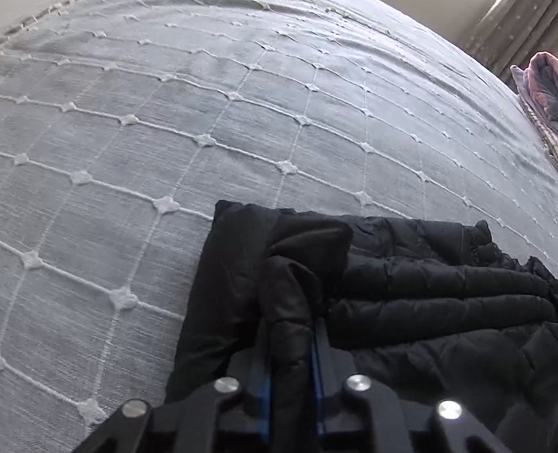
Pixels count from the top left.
is the spot at (65, 396) further away than 0.3 m from cam
Write 1 for yes and 0 for no. -> 0
is the spot at (165, 285) further away than 0.07 m from cam
Write 1 for yes and 0 for no. -> 1
is the spot at (393, 196) further away than 0.2 m from cam
Write 1 for yes and 0 for no. -> 1
is the spot at (199, 399) further away than 0.1 m from cam
Write 1 for yes and 0 for no. -> 0
is the spot at (465, 48) further away than 3.1 m from cam
Write 1 for yes and 0 for no. -> 0
is the spot at (252, 363) further away than 0.2 m from cam
Write 1 for yes and 0 for no. -> 0
Tell me the distance from the camera to the spot at (435, 439). In meters, please. -> 0.050
distance from the spot at (435, 439) to the spot at (199, 399), in meters? -> 0.060
